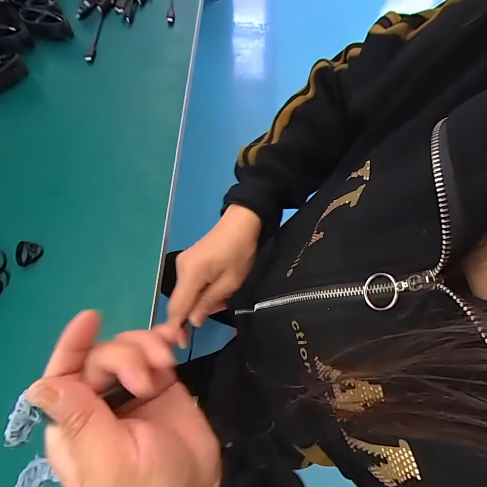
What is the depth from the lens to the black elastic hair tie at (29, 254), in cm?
34.9
